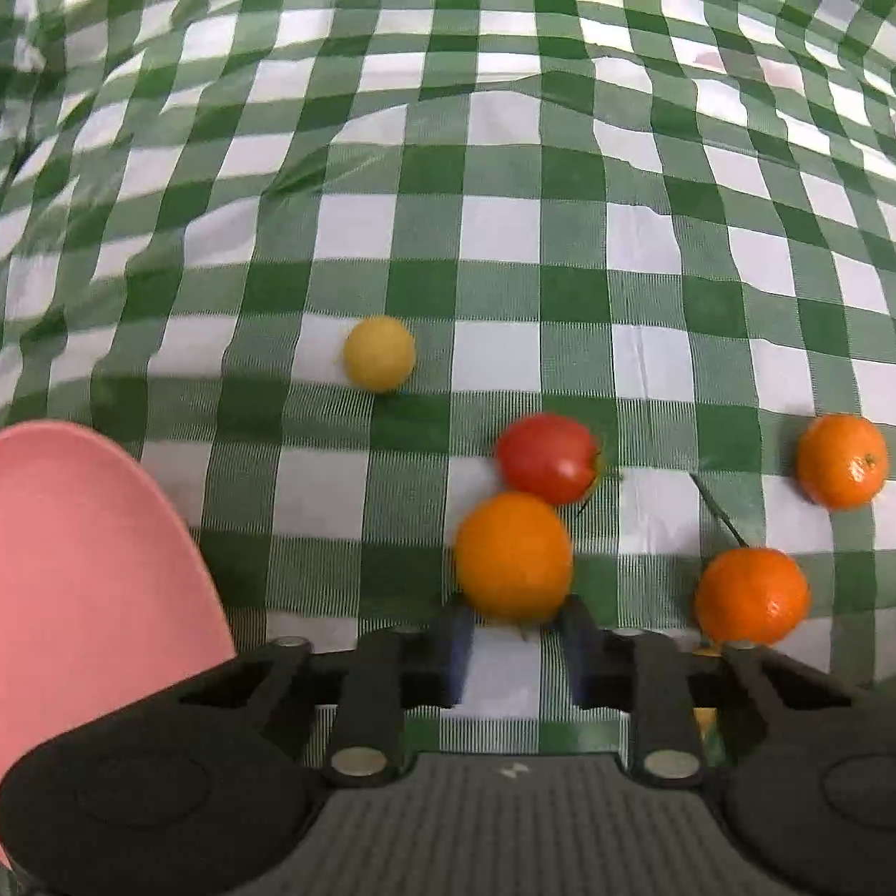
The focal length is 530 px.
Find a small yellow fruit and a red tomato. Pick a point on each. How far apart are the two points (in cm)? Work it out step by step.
Small yellow fruit: pixel (379, 352), depth ~ 17.9 cm
Red tomato: pixel (548, 458), depth ~ 16.9 cm
Difference in the image plane ~ 7.0 cm
Depth difference = 17.9 - 16.9 = 1.0 cm
Distance = sqrt(difference in the image plane**2 + depth difference**2) = sqrt(7.0**2 + 1.0**2) = 7.1 cm
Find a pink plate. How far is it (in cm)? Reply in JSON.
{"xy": [68, 573], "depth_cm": 15.0}
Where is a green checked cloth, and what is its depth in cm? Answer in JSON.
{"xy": [533, 237], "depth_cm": 20.9}
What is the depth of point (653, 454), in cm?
19.4
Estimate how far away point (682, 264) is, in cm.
21.1
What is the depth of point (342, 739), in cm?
6.4
